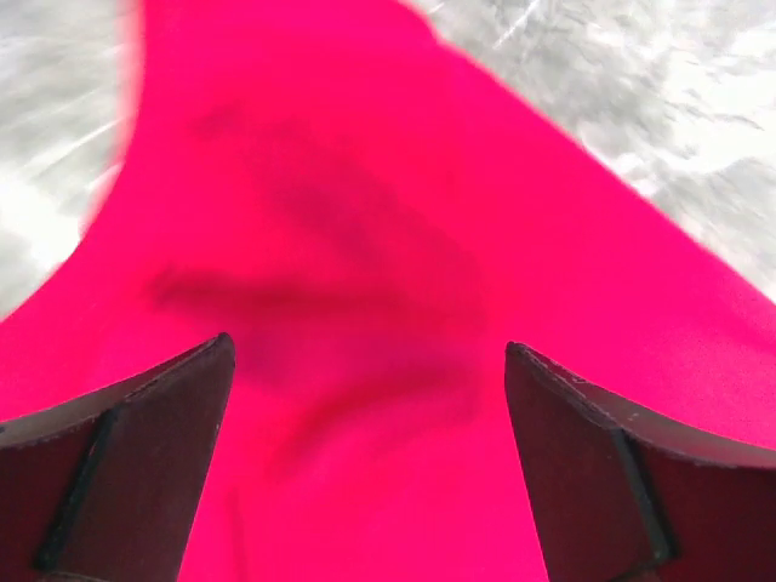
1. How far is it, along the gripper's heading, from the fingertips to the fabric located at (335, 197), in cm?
7.1
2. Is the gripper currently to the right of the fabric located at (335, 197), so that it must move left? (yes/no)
yes
